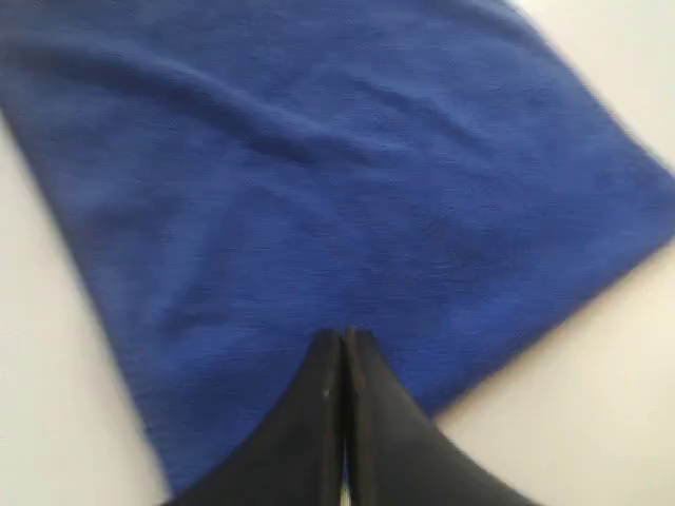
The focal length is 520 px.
Q: Camera-to-surface at (287, 279) range (m)?
A: About 0.232 m.
Q: Quick one: depth of the surface at (44, 248) (m)?
A: The surface at (44, 248) sits about 0.231 m away.
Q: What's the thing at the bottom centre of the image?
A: It's a dark, pointed gripper with two fingers, most likely the robot's own.
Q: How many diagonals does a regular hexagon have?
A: A regular hexagon has nine diagonals.
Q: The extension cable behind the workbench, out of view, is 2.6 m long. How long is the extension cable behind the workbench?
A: 2.6 m
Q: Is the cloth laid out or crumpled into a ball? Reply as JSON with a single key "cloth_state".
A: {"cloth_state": "laid out"}
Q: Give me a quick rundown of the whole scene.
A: A dark blue cloth lies on a pale, off-white surface, running out of frame at the top. The dark tips of a gripper poke in from the bottom edge, over the cloth's lower end. The image is a bit blurry and nothing else is in view.
Q: Identify the one closer to the camera: the towel at (317, 158) or the surface at (648, 27).
A: The nearer one is the towel at (317, 158).
